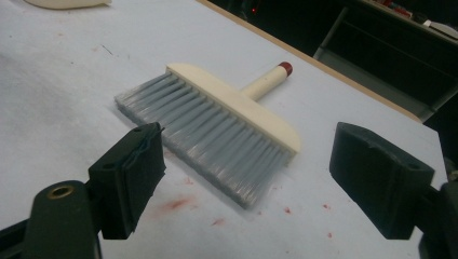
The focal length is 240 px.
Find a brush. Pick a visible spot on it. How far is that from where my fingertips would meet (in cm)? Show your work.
Where the fingertips would meet: pixel (247, 143), depth ≈ 11.2 cm
Brush: pixel (216, 134), depth ≈ 20.5 cm
Ahead = object depth - fingertip depth = 20.5 - 11.2 = 9.3 cm
Right of the fingertips ≈ -1.9 cm
Down from the fingertips ≈ -0.2 cm
Straight-line distance = √(ahead² + right² + down²) = √(9.3² + (-1.9)² + (-0.2)²) = 9.5 cm
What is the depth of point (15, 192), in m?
0.138
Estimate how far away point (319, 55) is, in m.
1.560
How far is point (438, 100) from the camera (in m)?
1.310
